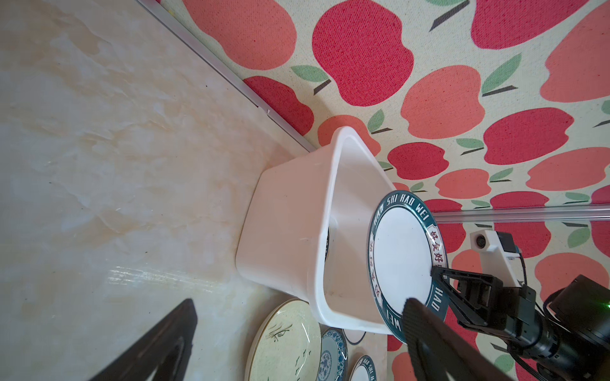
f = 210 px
Prompt: Which way in the onboard image, up or down, gets the tool pointing at the cream plate at (284,351)?
Response: down

Prompt: What is the remaining forward travel for the fingers to reach the lettered plate at (405,248)? Use cm.
Response: 14.8

Prompt: is the lettered plate at (405,248) left of the jaws
Response: no

Prompt: Ignoring left-right and up-down, how far ahead of the fingers along the approach axis is the cream plate at (284,351)? Use cm.
Response: 15.3

Prompt: How far is the cream plate at (284,351) displaced sideways from the gripper fingers? Use cm. Count right as positive.
Response: -2.9

